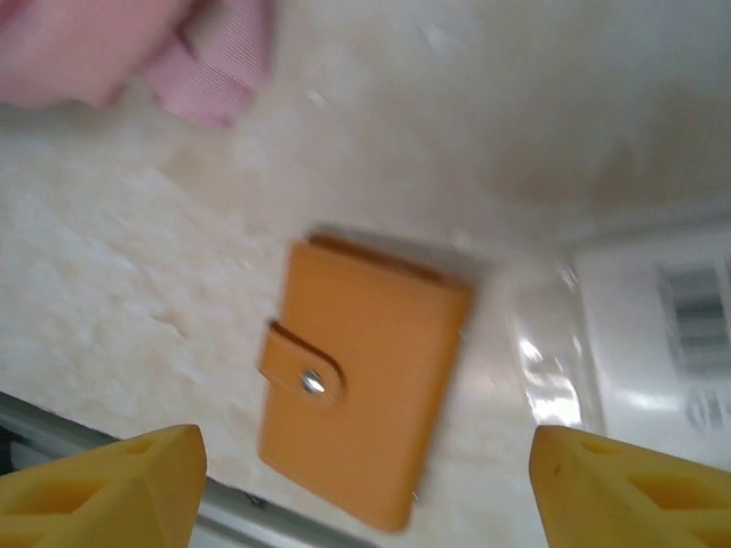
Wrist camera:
Prompt: Would it be wrong to deny that the white barcoded packet near (675, 331) is to the left of the orange wallet near (360, 376), from the camera's perspective?
Response: no

Prompt: When the gripper slides sideways to push the white barcoded packet near (675, 331), which side of the gripper trails, right or left, from the camera's view?
Response: left

